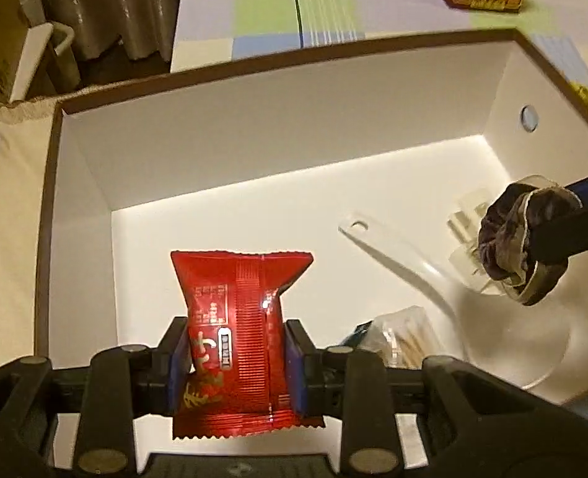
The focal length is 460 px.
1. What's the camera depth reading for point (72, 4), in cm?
About 139.3 cm
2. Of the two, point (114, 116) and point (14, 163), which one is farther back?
Point (14, 163)
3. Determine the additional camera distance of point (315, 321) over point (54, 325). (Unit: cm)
About 11.5 cm
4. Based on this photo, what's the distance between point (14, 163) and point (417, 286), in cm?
About 77.0 cm
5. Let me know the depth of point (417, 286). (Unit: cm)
About 32.1 cm
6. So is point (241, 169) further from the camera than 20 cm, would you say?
Yes
